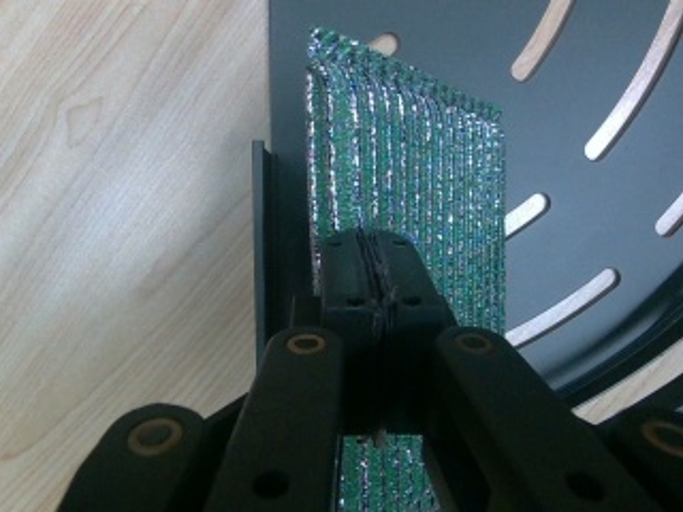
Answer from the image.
Q: Camera distance of point column 583, row 137?
A: Somewhere near 0.174 m.
Q: What depth does the camera see the slotted tray floor at column 613, row 65 at? It may not be in the frame, in which case answer 'absent'.
A: Around 0.172 m.
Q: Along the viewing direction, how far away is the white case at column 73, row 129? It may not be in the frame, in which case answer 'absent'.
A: absent
